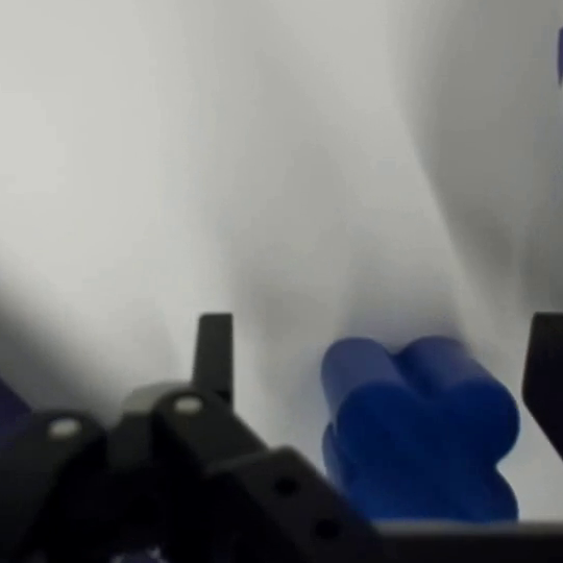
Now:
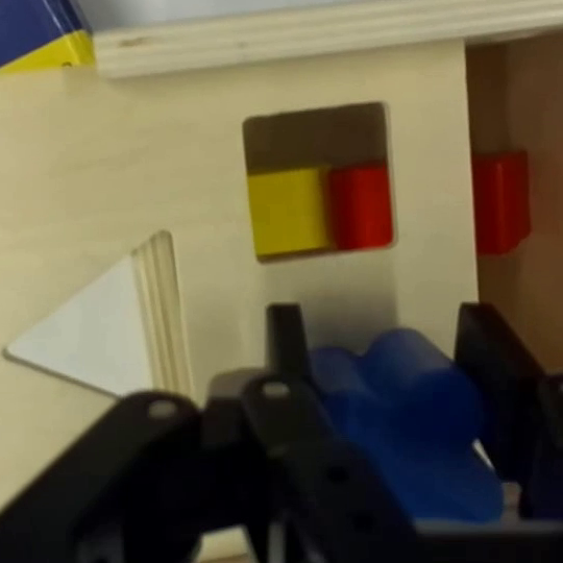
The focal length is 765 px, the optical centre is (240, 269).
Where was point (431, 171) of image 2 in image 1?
out of view
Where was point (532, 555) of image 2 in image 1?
on the gripper
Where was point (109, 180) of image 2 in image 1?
out of view
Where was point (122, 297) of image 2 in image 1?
out of view
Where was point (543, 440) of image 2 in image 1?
on the gripper
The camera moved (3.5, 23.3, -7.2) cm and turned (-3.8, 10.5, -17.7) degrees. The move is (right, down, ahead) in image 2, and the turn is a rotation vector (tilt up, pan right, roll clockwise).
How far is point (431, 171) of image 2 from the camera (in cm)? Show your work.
In image 1: out of view, so can't triangulate
Depth by eye ≈ 18.4 cm
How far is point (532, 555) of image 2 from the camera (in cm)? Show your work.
In image 1: it moves with the camera, so can't triangulate
Depth by eye ≈ 9.2 cm
